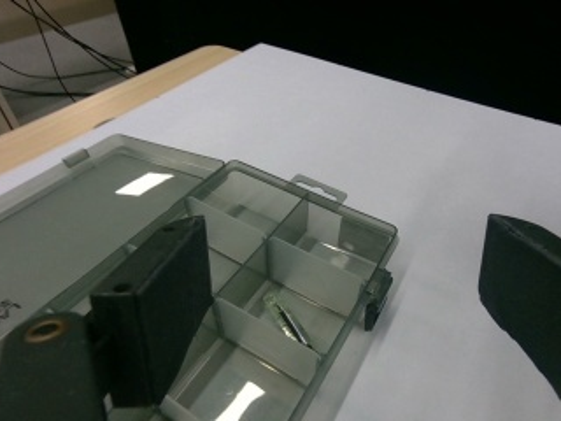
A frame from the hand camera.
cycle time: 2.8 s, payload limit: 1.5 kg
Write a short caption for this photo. Open compartment box between gripper fingers
Compared with pixel column 428, row 274, is pixel column 149, row 158 closer to the camera? (yes/no) no
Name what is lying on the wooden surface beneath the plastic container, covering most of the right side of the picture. It is a plain white sheet, like a large piece of paper or board.
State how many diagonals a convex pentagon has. A convex pentagon has five diagonals.
Range to the box seen at column 295, row 264? Measure in m. Number only. 0.224
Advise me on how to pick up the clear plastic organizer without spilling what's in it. Close the lid and fasten the latch first, then lift it while keeping it level.
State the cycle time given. 2.8 s
